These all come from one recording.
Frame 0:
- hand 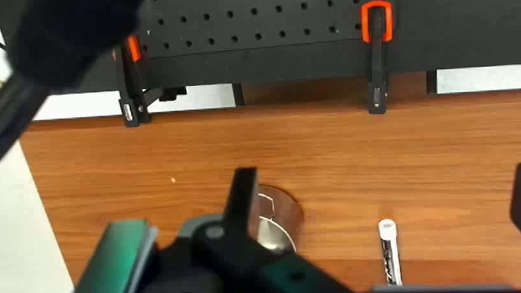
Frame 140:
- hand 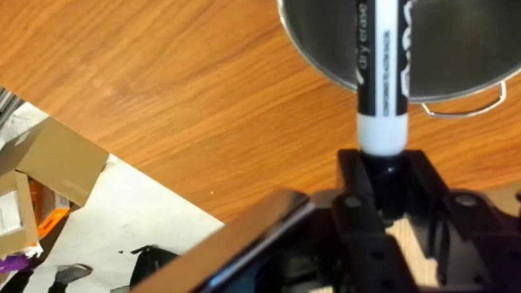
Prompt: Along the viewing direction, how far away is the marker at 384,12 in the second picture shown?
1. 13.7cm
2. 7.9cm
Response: 1

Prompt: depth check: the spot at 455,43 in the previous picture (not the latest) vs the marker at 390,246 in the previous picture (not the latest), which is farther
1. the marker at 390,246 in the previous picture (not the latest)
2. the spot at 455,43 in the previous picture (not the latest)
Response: 1

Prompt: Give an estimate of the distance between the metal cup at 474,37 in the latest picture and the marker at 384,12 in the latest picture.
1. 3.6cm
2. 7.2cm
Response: 2

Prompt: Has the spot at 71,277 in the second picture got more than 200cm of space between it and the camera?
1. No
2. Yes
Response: 2

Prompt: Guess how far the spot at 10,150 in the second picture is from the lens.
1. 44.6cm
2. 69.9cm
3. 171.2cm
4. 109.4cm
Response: 3

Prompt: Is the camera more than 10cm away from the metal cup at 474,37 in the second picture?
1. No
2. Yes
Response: 2

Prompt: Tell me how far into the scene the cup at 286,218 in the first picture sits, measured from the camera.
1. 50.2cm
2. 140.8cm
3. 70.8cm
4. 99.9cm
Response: 1

